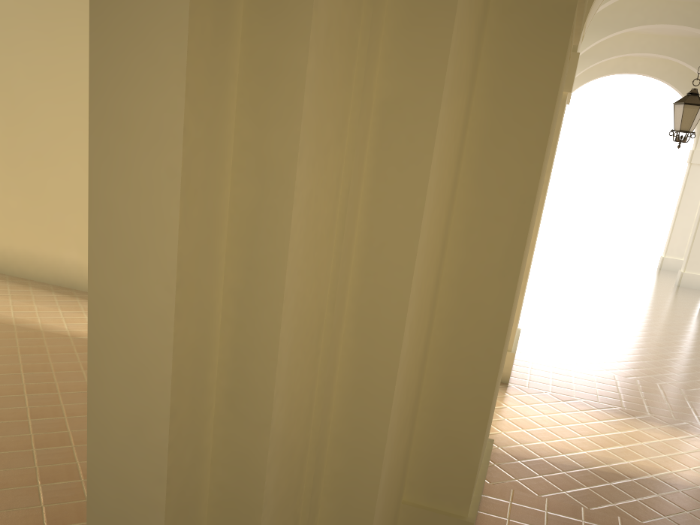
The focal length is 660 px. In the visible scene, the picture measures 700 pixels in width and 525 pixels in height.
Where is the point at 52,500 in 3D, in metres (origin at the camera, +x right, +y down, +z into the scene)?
(-2.14, 1.70, 4.51)

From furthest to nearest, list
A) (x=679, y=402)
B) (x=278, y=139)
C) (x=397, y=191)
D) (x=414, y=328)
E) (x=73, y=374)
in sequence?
1. (x=679, y=402)
2. (x=73, y=374)
3. (x=414, y=328)
4. (x=397, y=191)
5. (x=278, y=139)

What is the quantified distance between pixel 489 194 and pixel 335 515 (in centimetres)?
204

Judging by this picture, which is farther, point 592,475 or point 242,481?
point 592,475

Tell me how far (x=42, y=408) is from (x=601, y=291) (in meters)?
14.4

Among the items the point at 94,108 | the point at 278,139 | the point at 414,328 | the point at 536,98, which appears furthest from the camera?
the point at 536,98

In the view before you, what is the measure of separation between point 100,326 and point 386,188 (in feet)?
4.69

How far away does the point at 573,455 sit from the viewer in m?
6.49

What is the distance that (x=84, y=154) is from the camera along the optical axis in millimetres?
10001

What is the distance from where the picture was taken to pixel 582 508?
17.8ft

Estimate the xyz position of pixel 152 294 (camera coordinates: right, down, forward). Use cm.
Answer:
(-67, 11, 226)

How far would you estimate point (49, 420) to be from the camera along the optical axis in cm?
576

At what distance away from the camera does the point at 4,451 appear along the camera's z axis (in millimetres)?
5125

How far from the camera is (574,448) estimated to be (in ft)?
21.9

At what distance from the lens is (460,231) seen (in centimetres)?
403

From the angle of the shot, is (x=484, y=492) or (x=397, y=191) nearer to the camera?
(x=397, y=191)

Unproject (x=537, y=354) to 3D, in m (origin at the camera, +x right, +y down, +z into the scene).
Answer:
(2.91, 1.42, 10.15)

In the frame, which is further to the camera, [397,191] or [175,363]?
[397,191]

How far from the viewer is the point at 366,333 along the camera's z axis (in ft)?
10.6

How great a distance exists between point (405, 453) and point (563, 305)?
1122cm

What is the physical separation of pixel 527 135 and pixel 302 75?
1891 millimetres

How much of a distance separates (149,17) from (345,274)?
1401mm

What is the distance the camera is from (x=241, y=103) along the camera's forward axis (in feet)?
8.04
